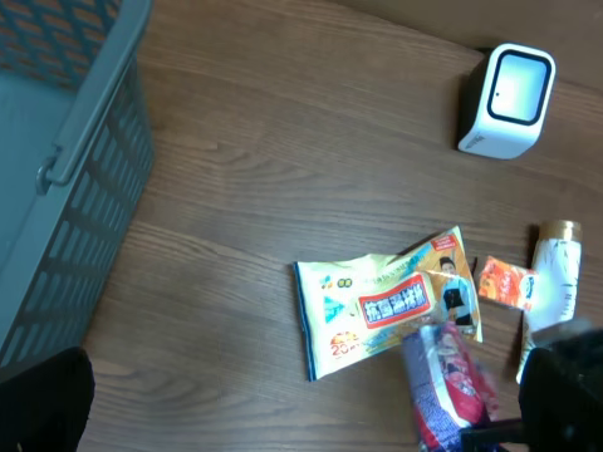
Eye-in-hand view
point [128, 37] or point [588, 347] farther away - point [588, 347]
